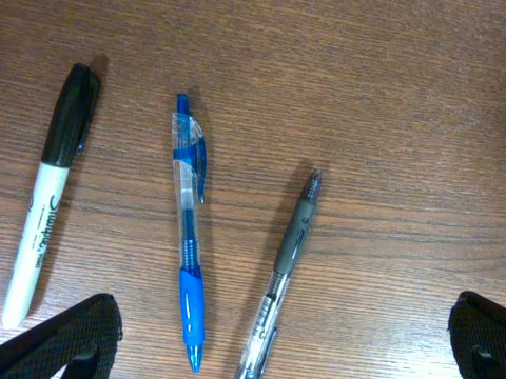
Which gripper side, right or left, should face the blue pen near [190, 161] for a sideways push, as the camera sees it? Answer: left
If a gradient fades the image to black at its top edge, which of the blue pen near [190, 161] or the grey pen near [263, 333] would be dimmed more? Answer: the blue pen
